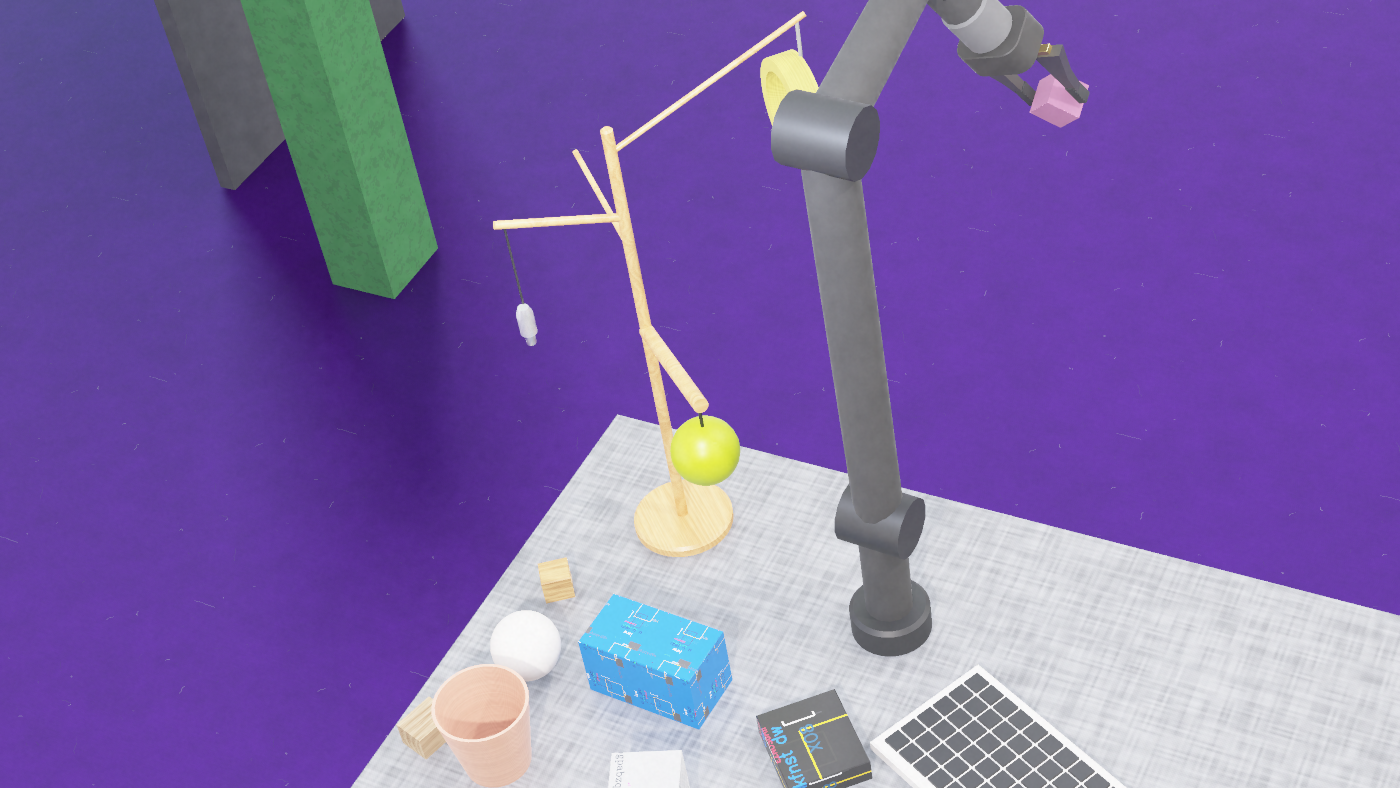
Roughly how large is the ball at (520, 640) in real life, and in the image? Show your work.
True span: about 6.4 cm
Opposite edges: (497, 626), (556, 661)
Span in the image = sqrt((556 - 497)^2 + (661 - 626)^2) = 69 px
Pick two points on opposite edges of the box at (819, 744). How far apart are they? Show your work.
True span: about 7.8 cm
Opposite edges: (772, 762), (855, 732)
Span in the image = sqrt((855 - 772)^2 + (762 - 732)^2) = 88 px
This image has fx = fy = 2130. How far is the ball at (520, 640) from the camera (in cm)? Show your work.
Distance from the camera = focal length * true span / span in the image = 2130 * 6.4 / 69 = 197.6 cm
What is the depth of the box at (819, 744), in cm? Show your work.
Distance from the camera = focal length * true span / span in the image = 2130 * 7.8 / 88 = 188.8 cm
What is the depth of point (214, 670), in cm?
307.5
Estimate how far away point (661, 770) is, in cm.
182.1
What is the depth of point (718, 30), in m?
4.120
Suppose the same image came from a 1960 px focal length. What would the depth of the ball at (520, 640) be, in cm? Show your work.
Distance from the camera = focal length * true span / span in the image = 1960 * 6.4 / 69 = 181.8 cm
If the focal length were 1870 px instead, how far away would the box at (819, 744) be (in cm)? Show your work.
Distance from the camera = focal length * true span / span in the image = 1870 * 7.8 / 88 = 165.8 cm
